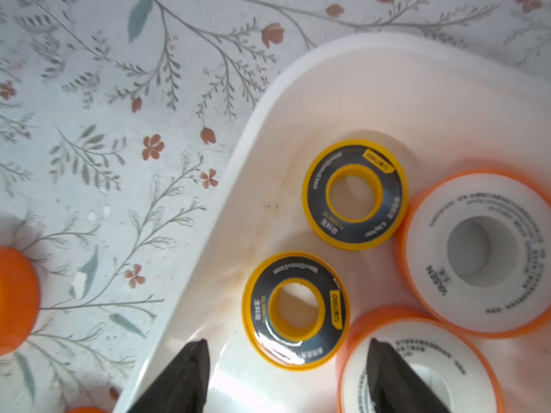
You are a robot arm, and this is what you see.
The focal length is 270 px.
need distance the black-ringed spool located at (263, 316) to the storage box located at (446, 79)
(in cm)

13.0

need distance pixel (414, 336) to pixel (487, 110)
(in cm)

9.7

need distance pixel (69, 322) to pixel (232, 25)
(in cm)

21.9

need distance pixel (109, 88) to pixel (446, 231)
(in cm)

23.1

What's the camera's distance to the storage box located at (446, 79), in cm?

10.1

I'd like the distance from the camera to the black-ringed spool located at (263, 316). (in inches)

5.6

